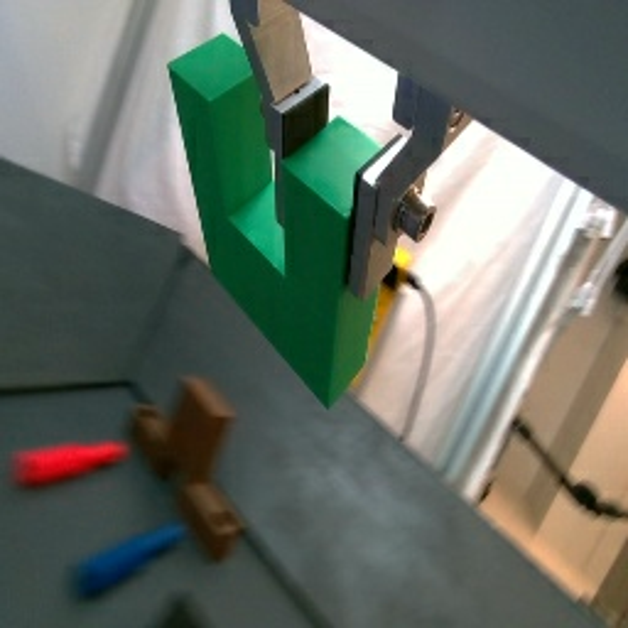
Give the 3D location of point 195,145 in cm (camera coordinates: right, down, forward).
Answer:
(-5.0, -5.8, 17.3)

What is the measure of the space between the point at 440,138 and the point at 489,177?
55.1 cm

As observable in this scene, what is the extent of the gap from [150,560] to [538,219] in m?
0.584

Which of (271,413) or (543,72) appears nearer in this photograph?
(543,72)

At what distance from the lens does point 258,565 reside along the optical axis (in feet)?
1.442

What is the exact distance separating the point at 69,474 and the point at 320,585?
28.1 cm

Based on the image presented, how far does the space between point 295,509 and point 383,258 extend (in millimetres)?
401

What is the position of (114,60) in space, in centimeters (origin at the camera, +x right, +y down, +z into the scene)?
(-43.8, -43.9, 86.6)

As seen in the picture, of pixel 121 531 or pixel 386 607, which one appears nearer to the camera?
pixel 121 531

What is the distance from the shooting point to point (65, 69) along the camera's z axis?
2.807 ft

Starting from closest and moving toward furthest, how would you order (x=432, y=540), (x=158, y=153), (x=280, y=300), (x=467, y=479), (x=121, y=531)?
(x=280, y=300) → (x=121, y=531) → (x=432, y=540) → (x=467, y=479) → (x=158, y=153)

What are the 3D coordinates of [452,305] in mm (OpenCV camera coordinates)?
(222, -13, 584)

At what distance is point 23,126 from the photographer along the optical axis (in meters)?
0.835

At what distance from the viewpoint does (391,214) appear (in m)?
0.111

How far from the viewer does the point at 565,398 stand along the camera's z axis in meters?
3.225

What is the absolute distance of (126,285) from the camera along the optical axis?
0.580m

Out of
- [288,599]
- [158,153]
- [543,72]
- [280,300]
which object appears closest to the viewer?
[543,72]

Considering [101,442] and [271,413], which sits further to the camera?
[271,413]

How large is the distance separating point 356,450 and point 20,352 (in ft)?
1.366

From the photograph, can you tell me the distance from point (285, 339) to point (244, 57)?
98 millimetres

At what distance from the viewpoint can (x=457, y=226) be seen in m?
0.588

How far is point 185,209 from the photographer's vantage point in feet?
2.464

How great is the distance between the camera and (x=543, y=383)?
10.864ft
